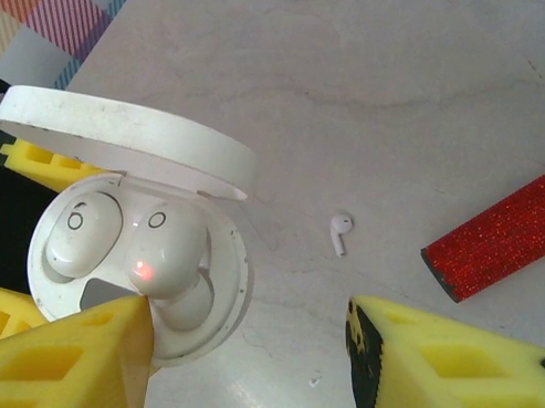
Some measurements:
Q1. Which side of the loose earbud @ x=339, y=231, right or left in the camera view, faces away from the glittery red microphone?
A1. left

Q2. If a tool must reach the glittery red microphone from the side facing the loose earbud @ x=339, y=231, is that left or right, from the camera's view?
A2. left

